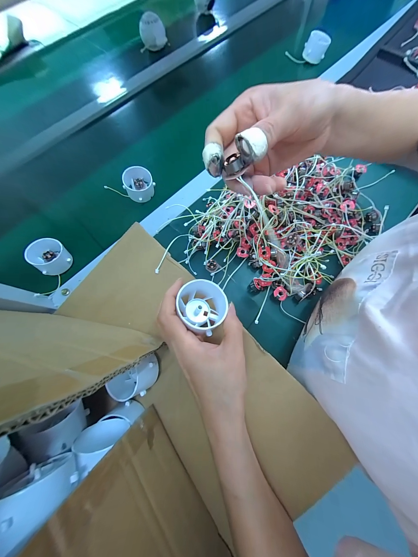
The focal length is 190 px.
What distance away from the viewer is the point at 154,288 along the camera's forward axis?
0.832 ft

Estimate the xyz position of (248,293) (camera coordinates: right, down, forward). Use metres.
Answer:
(0.062, 0.024, 0.305)

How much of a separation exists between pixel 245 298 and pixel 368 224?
0.26 meters

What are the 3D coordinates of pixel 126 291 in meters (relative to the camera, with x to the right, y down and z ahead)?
(-0.114, 0.017, 0.266)

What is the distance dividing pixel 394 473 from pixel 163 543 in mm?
174

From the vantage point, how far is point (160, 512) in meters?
0.16

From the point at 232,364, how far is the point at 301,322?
0.17 metres

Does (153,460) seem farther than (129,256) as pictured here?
No

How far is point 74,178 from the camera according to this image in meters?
0.40

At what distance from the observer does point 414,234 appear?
18.4 cm

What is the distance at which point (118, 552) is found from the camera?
116 mm

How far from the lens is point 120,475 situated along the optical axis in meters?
0.15

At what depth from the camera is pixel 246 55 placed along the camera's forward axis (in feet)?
1.97

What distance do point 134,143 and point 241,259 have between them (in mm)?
382

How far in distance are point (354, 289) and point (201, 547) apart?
284 millimetres

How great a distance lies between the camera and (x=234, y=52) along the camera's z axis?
562 millimetres

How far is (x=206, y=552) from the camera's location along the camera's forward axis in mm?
178

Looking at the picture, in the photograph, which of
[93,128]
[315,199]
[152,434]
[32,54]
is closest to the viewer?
[152,434]

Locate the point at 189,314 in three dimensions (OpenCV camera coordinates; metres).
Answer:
(-0.020, 0.038, 0.201)

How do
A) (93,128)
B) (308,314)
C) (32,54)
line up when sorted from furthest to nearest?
(32,54) → (93,128) → (308,314)

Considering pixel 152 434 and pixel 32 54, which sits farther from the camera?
pixel 32 54

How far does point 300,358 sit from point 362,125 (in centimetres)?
24.5
